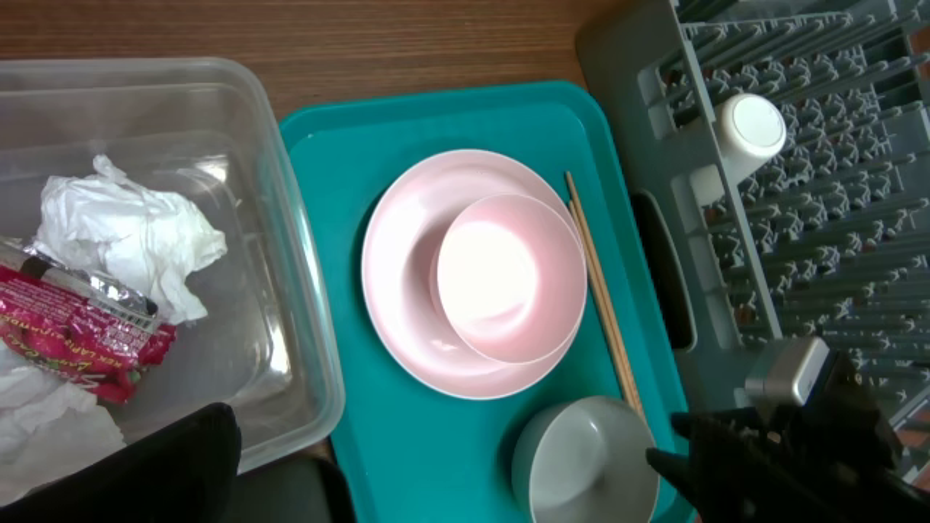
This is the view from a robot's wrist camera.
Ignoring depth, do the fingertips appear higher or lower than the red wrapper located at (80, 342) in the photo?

The fingertips are lower in the photo.

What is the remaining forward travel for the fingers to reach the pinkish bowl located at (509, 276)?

Along the tool axis, the pinkish bowl located at (509, 276) sits beyond the tool tip by 0.262 metres.

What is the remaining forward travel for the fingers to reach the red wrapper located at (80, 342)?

Along the tool axis, the red wrapper located at (80, 342) sits beyond the tool tip by 0.116 metres.

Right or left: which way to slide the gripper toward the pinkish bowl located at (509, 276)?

The lateral correction needed for the pinkish bowl located at (509, 276) is to the right.

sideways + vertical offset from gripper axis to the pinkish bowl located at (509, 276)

In the tool frame, pointing the fingers straight at the pinkish bowl located at (509, 276) calls for a shift of 0.034 metres right and 0.104 metres down.

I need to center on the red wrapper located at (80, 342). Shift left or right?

The red wrapper located at (80, 342) lies to the gripper's left.

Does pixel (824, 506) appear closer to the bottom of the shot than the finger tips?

Yes.

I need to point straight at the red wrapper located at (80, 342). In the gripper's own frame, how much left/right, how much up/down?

The alignment correction needed for the red wrapper located at (80, 342) in the tool frame is 0.187 metres left and 0.063 metres down.

